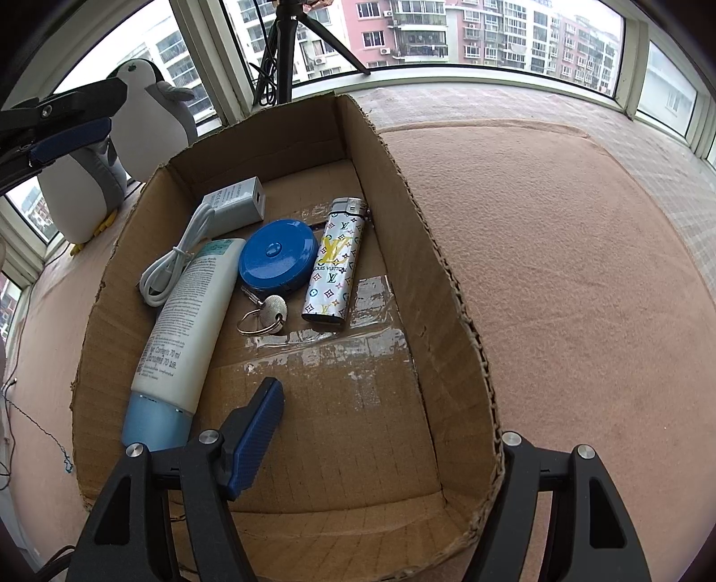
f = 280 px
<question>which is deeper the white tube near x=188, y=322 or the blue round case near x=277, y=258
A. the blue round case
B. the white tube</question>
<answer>A. the blue round case</answer>
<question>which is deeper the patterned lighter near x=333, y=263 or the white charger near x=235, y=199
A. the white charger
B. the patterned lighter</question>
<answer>A. the white charger</answer>
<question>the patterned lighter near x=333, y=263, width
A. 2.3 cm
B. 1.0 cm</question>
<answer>A. 2.3 cm</answer>
